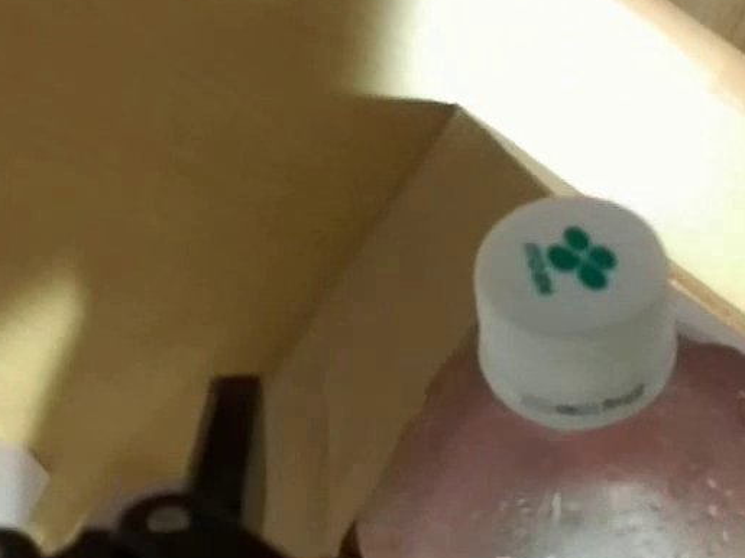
1. Is the white cap at x=575, y=297 narrow enough to fit between gripper fingers opened all the way to 1 centimeter?
no
2. Tell me whether the white cap at x=575, y=297 needs to go down or up in the image to reach the bottle.
down
